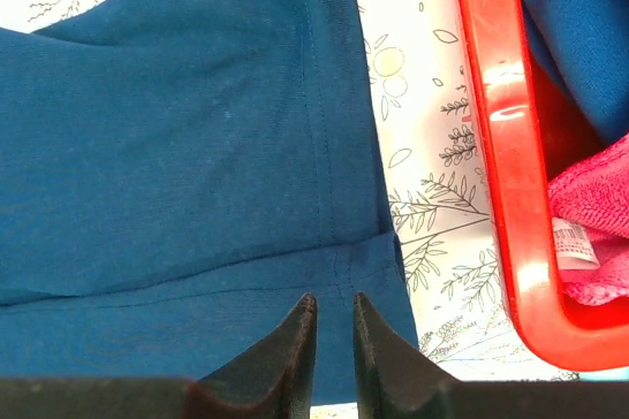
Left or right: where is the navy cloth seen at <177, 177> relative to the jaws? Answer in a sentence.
For the navy cloth seen at <177, 177>, it's left.
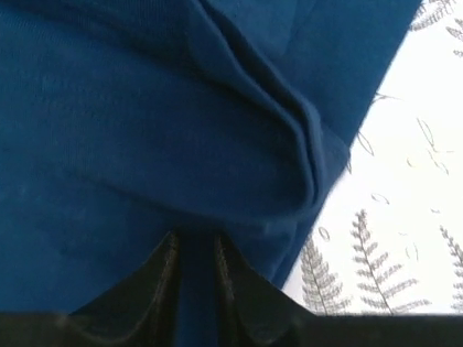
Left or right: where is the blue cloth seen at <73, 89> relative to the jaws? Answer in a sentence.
For the blue cloth, it's left.
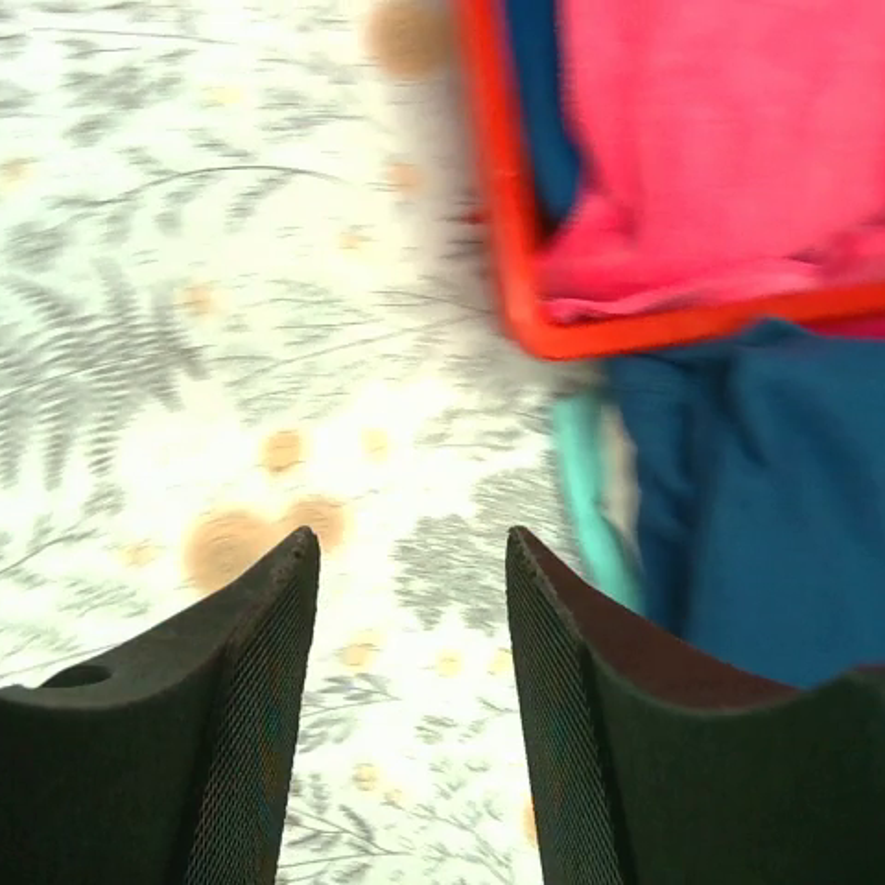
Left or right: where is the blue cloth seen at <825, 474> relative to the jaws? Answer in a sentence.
For the blue cloth seen at <825, 474>, it's right.
